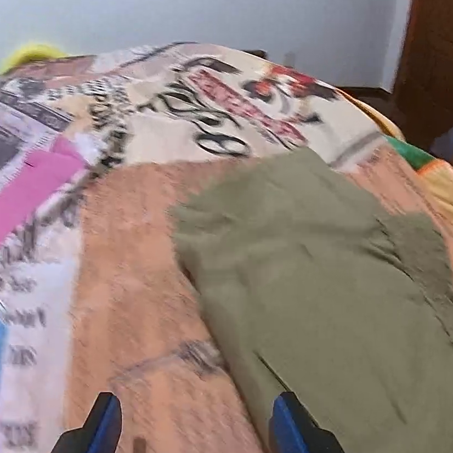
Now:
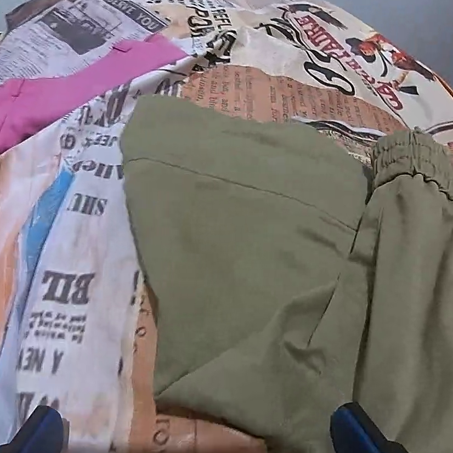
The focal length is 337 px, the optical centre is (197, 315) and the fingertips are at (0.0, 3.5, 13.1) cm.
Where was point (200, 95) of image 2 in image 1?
[99, 208]
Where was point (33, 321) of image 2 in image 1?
out of view
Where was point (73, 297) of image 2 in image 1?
[26, 442]
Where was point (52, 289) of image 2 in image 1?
[9, 437]
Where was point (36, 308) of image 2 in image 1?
out of view
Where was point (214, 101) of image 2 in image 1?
[111, 213]
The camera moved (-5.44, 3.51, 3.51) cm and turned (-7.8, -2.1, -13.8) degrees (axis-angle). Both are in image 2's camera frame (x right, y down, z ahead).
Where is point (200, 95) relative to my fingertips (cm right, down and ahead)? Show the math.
Match in image 1: (99, 208)
Lens distortion: too large to triangulate
Estimated depth ≈ 25.5 cm
Right of the camera ≈ 0.3 cm
Down from the camera ≈ -19.7 cm
Offset = (right, down, depth) - fingertips = (0.3, -19.7, 25.5) - (0.0, 3.5, 13.1) = (0.3, -23.2, 12.4) cm
Between the fingers? no
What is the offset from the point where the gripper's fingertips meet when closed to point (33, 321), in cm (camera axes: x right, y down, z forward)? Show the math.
Match in image 1: out of view, so can't triangulate
Estimated depth ≈ 14.8 cm
Right of the camera ≈ -7.8 cm
Down from the camera ≈ 0.3 cm
Offset = (right, down, depth) - fingertips = (-7.8, 0.3, 14.8) - (0.0, 3.5, 13.1) = (-7.8, -3.2, 1.7) cm
Between the fingers? no
